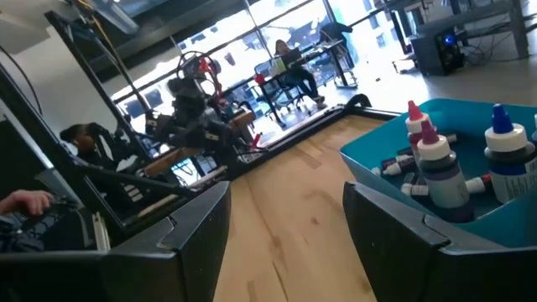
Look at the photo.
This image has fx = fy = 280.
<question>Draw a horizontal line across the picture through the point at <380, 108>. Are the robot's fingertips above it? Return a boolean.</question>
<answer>False</answer>
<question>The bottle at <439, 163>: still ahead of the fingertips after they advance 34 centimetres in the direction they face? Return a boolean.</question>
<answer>False</answer>
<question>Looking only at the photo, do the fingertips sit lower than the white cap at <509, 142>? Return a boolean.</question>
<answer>True</answer>
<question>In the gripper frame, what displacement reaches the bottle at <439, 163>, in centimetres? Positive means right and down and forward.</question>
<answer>(16.0, 5.2, 15.4)</answer>
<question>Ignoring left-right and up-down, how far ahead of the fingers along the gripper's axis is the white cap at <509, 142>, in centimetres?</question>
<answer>12.4</answer>
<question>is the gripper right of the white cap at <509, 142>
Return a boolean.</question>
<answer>False</answer>
